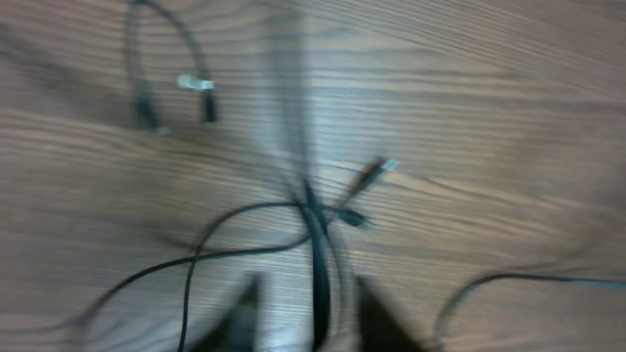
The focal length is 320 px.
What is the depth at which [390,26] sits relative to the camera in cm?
29.0

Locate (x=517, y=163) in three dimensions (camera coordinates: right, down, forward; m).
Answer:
(0.217, -0.014, 0.336)

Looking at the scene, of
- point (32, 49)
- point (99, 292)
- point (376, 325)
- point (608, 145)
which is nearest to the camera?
point (376, 325)

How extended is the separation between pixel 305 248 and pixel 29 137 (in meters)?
0.239

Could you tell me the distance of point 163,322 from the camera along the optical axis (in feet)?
0.916

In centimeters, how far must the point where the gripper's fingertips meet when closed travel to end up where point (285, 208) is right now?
19.6

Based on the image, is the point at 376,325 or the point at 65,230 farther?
the point at 65,230

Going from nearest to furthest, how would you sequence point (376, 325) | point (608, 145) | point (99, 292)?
point (376, 325) < point (99, 292) < point (608, 145)

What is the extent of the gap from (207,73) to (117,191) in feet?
0.400

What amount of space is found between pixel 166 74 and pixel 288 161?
122 mm

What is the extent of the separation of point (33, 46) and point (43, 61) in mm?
12

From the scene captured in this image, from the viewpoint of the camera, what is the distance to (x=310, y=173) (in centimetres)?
29.1

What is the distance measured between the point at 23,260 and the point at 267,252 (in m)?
0.193

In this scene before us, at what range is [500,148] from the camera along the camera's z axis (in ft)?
1.080

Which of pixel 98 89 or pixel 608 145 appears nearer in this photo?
pixel 98 89

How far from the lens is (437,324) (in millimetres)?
339

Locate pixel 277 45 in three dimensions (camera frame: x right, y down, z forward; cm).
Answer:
(-3.2, -11.3, 27.2)

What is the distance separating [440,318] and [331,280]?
13.4cm

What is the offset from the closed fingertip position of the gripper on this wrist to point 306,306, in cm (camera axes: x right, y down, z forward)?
(-0.6, 9.1, 21.0)

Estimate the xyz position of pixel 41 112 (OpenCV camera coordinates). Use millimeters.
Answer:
(-210, -49, 242)

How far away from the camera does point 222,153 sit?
0.273m

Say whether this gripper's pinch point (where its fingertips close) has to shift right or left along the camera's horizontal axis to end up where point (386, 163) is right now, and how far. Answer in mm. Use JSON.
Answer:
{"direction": "right", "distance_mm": 70}

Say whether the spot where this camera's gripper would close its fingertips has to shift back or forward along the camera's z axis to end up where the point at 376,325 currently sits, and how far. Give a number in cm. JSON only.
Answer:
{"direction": "back", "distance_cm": 3.0}

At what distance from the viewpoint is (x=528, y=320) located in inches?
14.34

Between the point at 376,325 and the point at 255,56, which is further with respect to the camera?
the point at 255,56

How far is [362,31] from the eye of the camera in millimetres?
286

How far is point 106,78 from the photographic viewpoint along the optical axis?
0.248m
